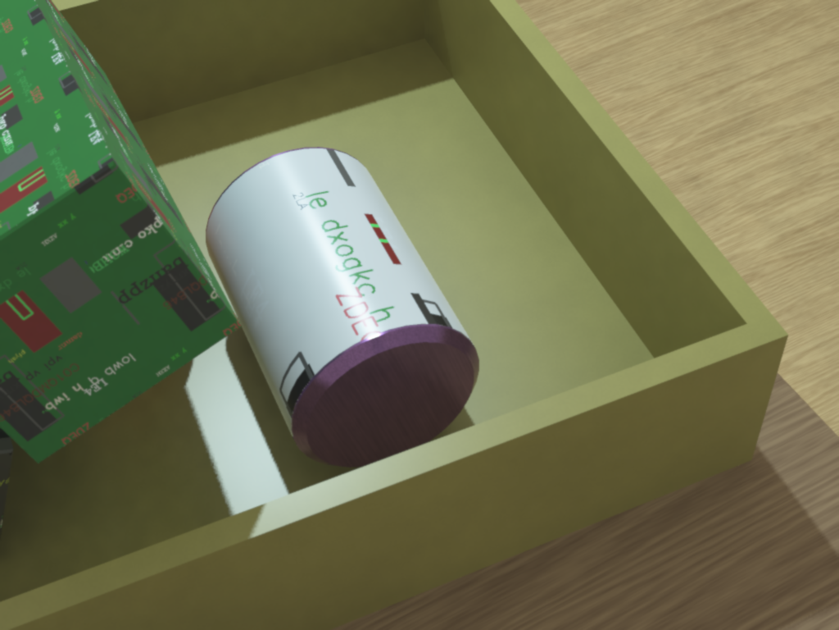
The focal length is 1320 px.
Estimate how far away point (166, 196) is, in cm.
45.5
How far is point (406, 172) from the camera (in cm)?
61.5
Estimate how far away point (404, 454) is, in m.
0.424
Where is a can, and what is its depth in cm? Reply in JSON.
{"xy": [339, 308], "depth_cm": 46.4}
